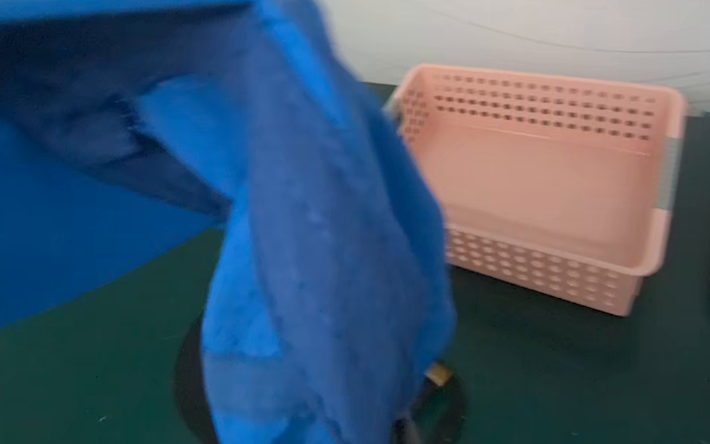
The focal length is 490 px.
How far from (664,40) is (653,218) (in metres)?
0.242

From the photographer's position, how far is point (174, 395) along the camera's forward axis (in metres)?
0.518

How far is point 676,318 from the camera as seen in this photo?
0.427 m

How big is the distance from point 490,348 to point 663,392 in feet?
0.448

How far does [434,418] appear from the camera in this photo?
1.418ft

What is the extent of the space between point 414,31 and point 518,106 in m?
0.192

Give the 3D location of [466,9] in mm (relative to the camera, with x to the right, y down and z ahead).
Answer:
(145, -257, 606)

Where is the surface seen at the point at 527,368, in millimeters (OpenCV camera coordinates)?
(153, 117, 438)

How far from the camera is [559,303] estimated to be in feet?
1.517

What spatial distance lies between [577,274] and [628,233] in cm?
9.9

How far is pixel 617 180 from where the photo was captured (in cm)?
51.6

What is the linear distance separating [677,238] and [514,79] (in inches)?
8.92

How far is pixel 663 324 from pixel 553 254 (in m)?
0.112

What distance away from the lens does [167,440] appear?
19.38 inches

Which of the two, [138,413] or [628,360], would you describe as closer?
[628,360]

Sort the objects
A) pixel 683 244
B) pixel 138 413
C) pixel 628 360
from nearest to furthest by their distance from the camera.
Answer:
pixel 628 360 < pixel 683 244 < pixel 138 413

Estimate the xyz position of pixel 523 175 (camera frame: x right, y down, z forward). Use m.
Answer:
(0.195, -0.051, 0.554)

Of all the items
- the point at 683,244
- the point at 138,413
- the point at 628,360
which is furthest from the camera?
the point at 138,413

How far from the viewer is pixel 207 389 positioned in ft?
0.338

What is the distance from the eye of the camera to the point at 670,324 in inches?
16.75

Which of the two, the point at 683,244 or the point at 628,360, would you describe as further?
the point at 683,244

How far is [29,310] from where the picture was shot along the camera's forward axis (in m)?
0.189
